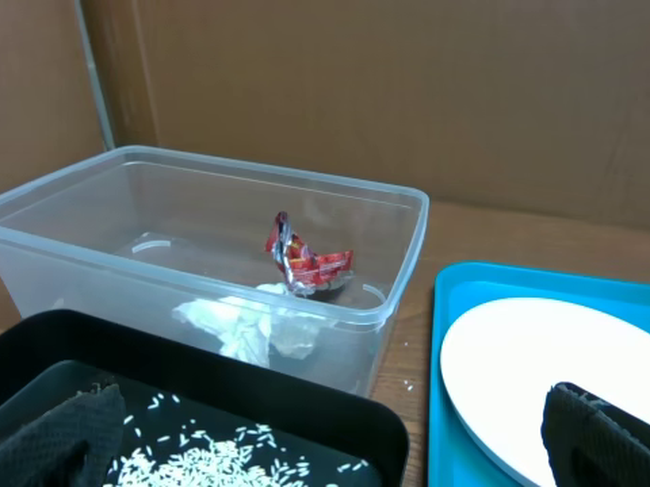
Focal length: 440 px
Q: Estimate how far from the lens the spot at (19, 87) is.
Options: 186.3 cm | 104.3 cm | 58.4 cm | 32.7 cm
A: 58.4 cm
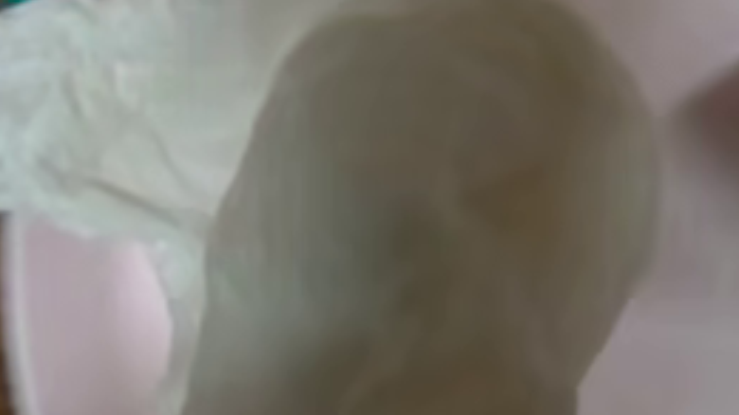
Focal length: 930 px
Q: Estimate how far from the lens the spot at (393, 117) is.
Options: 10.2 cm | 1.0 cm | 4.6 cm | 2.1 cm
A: 10.2 cm
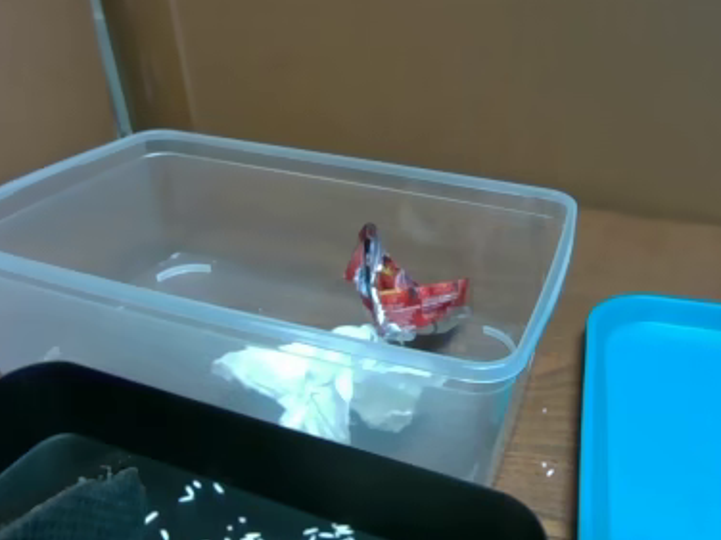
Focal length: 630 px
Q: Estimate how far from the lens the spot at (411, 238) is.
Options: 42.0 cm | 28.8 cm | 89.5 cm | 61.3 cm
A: 42.0 cm
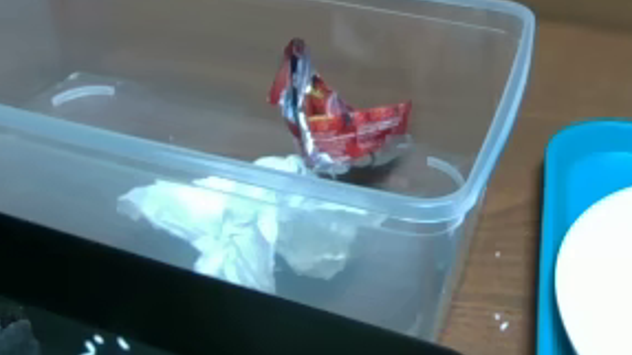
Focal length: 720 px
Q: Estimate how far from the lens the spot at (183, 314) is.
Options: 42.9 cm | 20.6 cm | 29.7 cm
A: 29.7 cm
